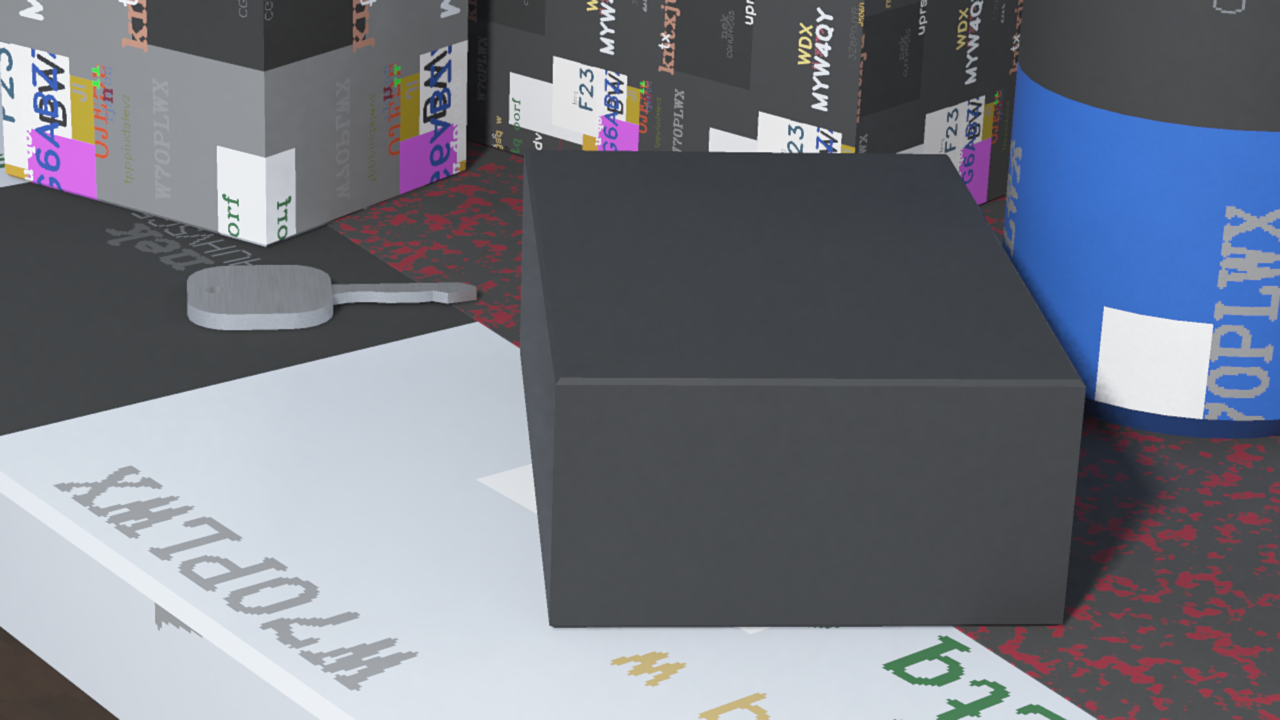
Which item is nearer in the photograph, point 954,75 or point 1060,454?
point 1060,454

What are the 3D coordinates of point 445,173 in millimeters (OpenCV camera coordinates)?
(-43, -41, 634)

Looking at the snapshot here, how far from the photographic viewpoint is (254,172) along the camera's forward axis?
584mm

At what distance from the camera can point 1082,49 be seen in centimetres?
49.4

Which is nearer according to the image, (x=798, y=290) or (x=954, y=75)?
(x=798, y=290)

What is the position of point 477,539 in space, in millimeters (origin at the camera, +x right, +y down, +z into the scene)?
(-26, 29, 462)

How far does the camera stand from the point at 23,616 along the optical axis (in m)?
0.480

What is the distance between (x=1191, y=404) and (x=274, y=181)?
0.194 metres

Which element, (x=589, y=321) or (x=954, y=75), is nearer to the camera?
(x=589, y=321)

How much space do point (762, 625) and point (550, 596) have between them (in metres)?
0.032

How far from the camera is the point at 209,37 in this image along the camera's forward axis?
581 mm

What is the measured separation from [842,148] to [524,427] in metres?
0.118

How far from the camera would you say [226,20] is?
1.893ft

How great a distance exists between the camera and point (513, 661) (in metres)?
0.423

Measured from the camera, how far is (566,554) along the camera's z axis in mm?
427

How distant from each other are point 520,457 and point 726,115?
0.457 ft

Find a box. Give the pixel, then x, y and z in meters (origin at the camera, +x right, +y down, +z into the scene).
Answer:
(788, 396), at (0.022, 0.005, 0.421)

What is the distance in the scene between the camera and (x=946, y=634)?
1.430ft
